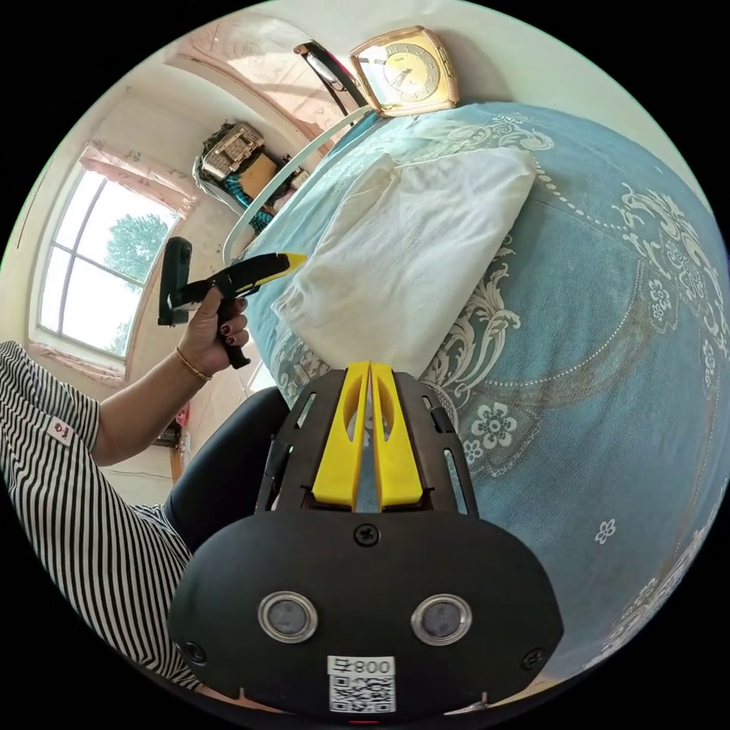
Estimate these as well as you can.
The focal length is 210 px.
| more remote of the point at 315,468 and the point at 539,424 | point at 539,424 |
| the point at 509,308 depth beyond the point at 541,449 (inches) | 1.6 |
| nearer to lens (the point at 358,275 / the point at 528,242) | point at 528,242 |
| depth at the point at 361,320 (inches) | 9.3 |
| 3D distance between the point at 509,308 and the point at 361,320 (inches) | 6.3 |
